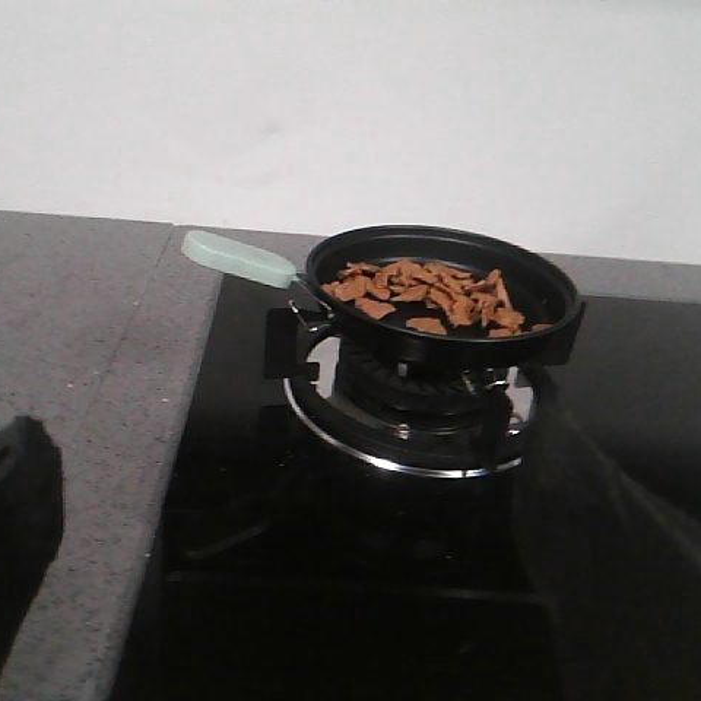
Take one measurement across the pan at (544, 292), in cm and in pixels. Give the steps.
True size ≈ 21.4 cm
Opposite edges: (191, 258), (579, 320)
Size in pixels = √((579 − 191)² + (320 − 258)²) = 393 px
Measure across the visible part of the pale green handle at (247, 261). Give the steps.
True size ≈ 6.4 cm
Opposite edges: (183, 241), (295, 277)
Size in pixels = √((295 − 183)² + (277 − 241)²) = 118 px
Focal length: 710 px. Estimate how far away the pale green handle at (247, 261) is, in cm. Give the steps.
Depth = focal length × true size / size in pixels = 710 × 6.4 / 118 = 38.5 cm
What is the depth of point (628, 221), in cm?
70.8
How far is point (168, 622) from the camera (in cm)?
30.9
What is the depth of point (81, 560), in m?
0.338
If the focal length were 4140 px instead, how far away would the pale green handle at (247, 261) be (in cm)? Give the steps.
Depth = focal length × true size / size in pixels = 4140 × 6.4 / 118 = 224.5 cm
